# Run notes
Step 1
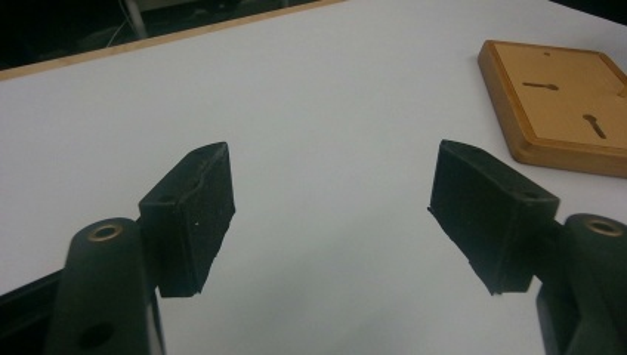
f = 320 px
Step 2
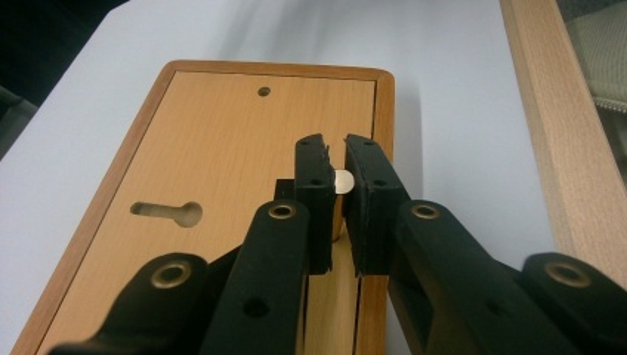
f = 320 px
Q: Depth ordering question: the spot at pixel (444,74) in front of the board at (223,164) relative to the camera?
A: No
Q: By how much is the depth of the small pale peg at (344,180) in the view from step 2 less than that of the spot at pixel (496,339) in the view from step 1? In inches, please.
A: 3 in
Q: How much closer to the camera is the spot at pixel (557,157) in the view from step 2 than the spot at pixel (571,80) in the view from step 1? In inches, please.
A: 7 in
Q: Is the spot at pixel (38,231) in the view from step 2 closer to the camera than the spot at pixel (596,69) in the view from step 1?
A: Yes
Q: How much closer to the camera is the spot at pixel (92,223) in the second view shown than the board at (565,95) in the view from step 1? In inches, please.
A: 7 in
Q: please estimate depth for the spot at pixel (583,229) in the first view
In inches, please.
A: About 3 in
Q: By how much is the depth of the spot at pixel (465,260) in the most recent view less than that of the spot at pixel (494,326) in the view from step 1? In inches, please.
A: 4 in
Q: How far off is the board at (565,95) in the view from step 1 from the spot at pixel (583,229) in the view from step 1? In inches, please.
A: About 12 in
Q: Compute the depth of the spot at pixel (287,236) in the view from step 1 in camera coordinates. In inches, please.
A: About 8 in
